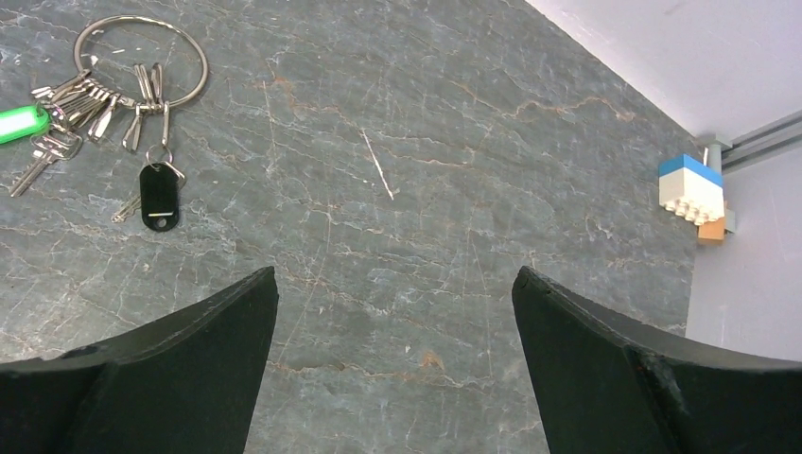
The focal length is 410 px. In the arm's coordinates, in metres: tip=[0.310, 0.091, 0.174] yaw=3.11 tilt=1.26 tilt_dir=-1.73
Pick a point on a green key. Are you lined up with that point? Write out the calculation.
Green key: pixel (24, 120)
Spot straight below the gripper: (312, 323)
Offset right in the image ≈ -0.194 m
Offset up in the image ≈ 0.117 m
Image right, in the arm's axes = (cos(yaw), sin(yaw)) = (cos(3.11), sin(3.11)) = (-1.000, 0.032)
Image up, in the arm's axes = (-sin(yaw), cos(yaw)) = (-0.032, -1.000)
Move = offset right × image right + offset up × image up = -0.194 × (-1.000, 0.032) + 0.117 × (-0.032, -1.000) = (0.190, -0.123) m
New position = tip + move = (0.310, 0.091) + (0.190, -0.123) = (0.500, -0.032) m
Length of the move = √(0.190² + (-0.123)²) = 0.226 m
Lined up (within 0.02 m)? 0.226 ≥ 0.02, so no
